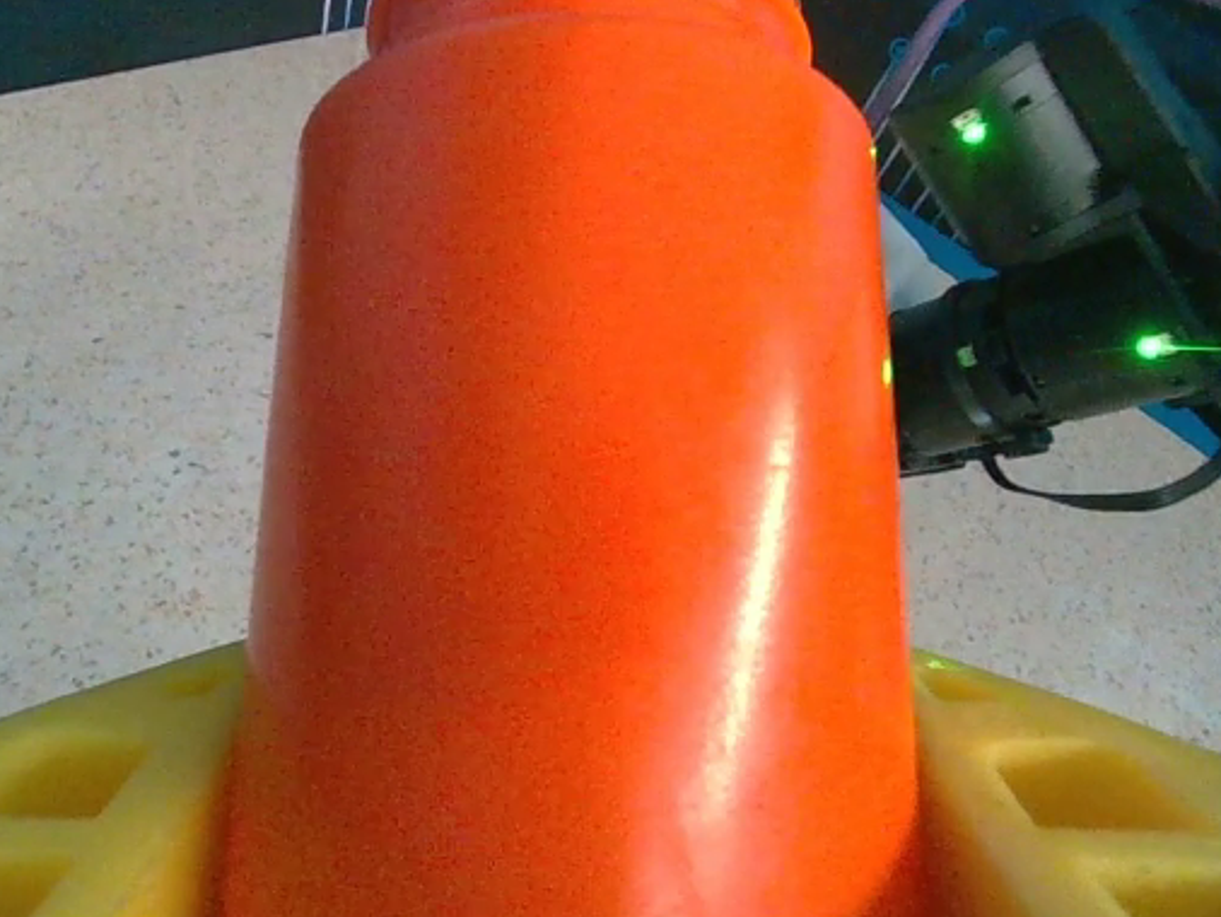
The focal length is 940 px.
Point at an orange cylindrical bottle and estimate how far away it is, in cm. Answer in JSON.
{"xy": [577, 645], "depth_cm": 5.6}
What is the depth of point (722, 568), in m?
0.06
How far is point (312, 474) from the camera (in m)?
0.07
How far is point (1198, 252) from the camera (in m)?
0.26
